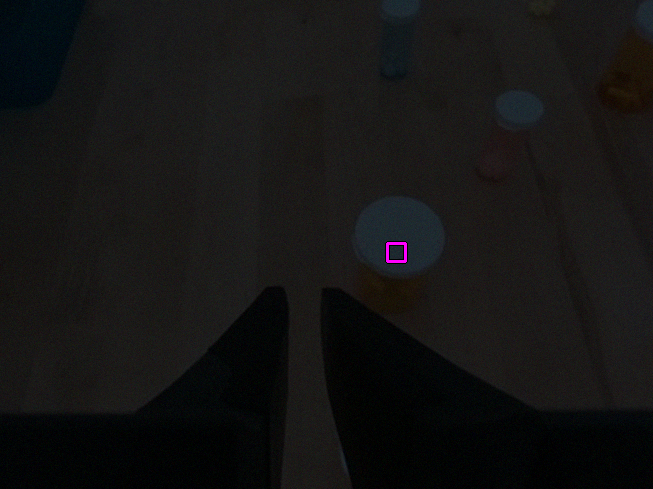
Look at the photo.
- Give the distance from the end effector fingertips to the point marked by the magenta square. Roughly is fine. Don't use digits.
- Fifteen centimetres.
